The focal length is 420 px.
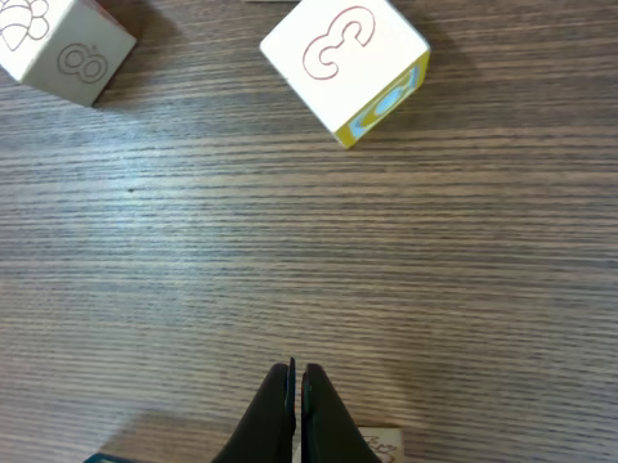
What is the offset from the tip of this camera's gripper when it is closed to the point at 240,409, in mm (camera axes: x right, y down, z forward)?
(-21, 26, 46)

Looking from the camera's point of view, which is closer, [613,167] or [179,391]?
[613,167]

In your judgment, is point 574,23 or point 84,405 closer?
point 574,23

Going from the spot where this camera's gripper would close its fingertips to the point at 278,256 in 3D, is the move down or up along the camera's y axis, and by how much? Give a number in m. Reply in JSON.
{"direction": "up", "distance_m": 0.026}

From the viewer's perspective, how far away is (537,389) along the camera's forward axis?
0.122 meters

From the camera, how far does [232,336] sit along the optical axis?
0.462 feet

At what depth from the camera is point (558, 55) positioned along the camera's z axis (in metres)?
0.117

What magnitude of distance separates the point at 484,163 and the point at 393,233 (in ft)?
0.108

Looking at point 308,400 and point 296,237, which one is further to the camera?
point 296,237

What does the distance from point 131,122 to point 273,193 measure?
0.191 ft

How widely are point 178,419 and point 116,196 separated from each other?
8.3cm

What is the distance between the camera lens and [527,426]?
0.123m

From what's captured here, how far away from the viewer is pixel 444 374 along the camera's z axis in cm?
12.7

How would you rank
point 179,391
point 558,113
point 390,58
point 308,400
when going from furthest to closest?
point 179,391 > point 558,113 > point 390,58 > point 308,400

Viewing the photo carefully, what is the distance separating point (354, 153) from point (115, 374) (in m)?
0.117

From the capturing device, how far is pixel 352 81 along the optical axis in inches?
3.91

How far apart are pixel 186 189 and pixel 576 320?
0.414 ft

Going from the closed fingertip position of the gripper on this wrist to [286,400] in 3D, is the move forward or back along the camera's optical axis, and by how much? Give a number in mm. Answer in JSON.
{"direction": "back", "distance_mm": 21}

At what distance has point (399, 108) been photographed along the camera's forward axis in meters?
0.127

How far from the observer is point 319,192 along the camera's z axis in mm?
133

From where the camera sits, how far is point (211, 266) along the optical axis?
0.141 m

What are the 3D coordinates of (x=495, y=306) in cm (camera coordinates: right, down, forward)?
(5.4, 2.2, 12.4)

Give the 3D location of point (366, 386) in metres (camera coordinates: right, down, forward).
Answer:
(0.018, 0.049, 0.132)

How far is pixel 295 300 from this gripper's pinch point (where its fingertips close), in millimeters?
43

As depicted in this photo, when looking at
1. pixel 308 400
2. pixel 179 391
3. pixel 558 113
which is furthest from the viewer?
pixel 179 391

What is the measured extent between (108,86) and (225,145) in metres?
0.050

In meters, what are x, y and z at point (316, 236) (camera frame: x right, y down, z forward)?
(0.002, 0.001, 0.134)
